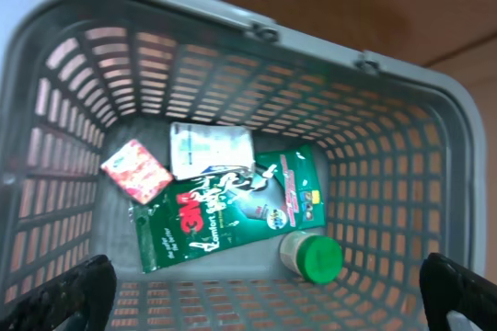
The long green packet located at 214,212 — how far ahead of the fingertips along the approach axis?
Something like 29.6 cm.
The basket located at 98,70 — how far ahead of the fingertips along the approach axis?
Something like 20.8 cm.
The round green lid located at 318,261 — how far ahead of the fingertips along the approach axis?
Something like 24.7 cm.
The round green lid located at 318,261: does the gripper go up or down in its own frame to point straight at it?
It's down in the gripper's frame.
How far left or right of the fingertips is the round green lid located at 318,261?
Just about 6.8 cm right.
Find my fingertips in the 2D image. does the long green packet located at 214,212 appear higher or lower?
In the 2D image, the long green packet located at 214,212 appears higher than the fingertips.
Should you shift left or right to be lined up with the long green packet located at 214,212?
I'd say left.
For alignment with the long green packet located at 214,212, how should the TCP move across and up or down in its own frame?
You'd move 8.2 cm left and 18.5 cm down.
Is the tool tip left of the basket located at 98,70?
No.
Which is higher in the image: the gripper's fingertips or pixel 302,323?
In the image, the gripper's fingertips appear higher than pixel 302,323.
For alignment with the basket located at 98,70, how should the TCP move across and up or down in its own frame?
It's 15.6 cm left and 3.2 cm up.
